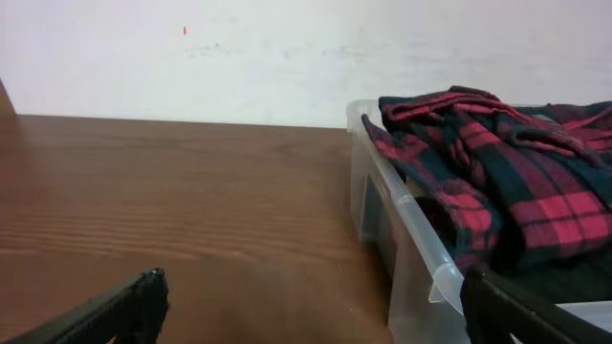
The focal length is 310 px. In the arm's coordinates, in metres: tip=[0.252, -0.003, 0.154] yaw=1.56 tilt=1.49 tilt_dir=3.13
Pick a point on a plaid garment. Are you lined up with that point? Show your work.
Plaid garment: pixel (513, 168)
Going straight down, the gripper lands: below the picture
Offset right in the picture: about 0.134 m
Offset up in the picture: about 0.108 m
Picture right, in the arm's axes = (cos(yaw), sin(yaw)) = (cos(1.56), sin(1.56)) = (0.011, 1.000)
Picture up, in the arm's axes = (-sin(yaw), cos(yaw)) = (-1.000, 0.011)
Move = offset right * picture right + offset up * picture up = 0.134 * (0.011, 1.000) + 0.108 * (-1.000, 0.011) = (-0.107, 0.135) m
Target = tip + move = (0.252, -0.003) + (-0.107, 0.135) = (0.145, 0.132) m
Length of the move = sqrt((-0.107)^2 + 0.135^2) = 0.172 m
Lined up (within 0.02 m)? 0.172 >= 0.02, so no
